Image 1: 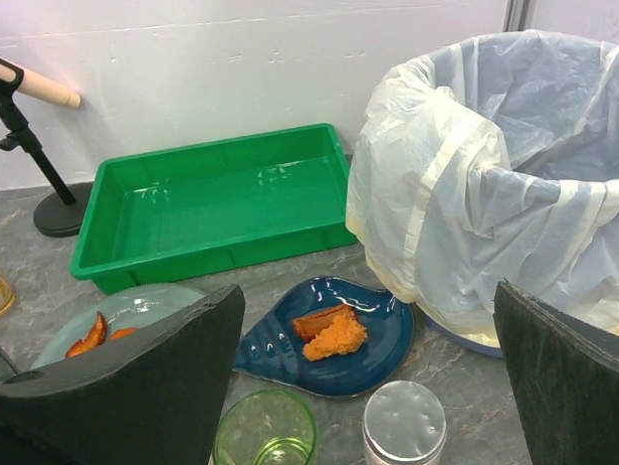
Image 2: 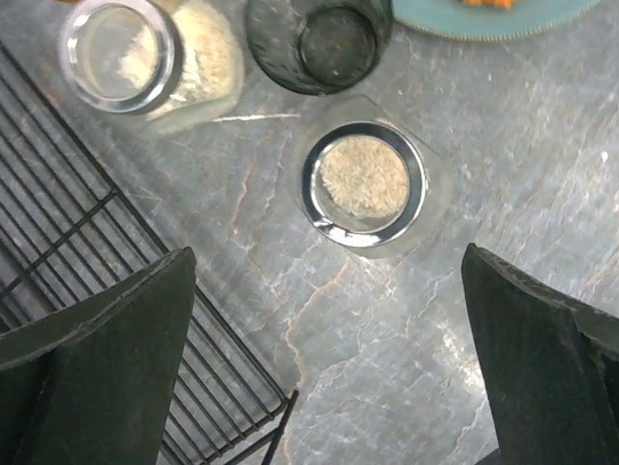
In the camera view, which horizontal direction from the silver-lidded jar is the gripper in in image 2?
Right

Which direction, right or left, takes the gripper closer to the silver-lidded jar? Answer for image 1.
Right

